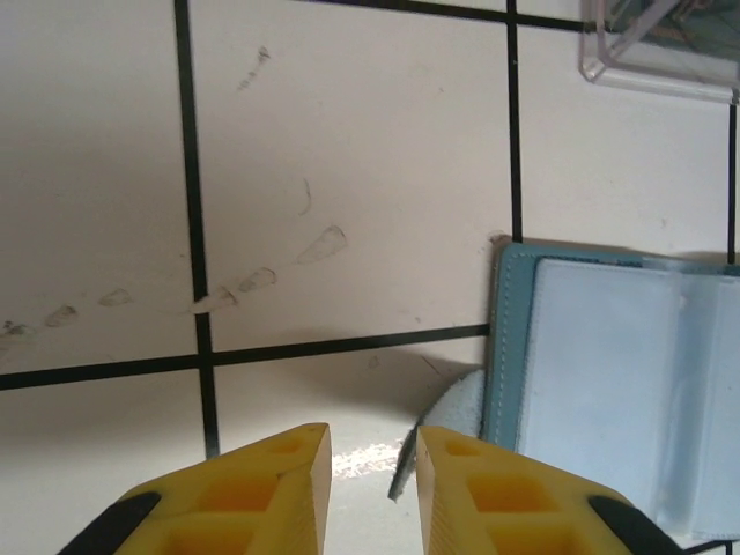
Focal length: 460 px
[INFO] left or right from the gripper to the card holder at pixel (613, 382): right
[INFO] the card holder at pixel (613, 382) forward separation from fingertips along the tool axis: 2.3 in
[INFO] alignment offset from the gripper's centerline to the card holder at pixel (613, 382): 3.3 in right; 1.2 in down
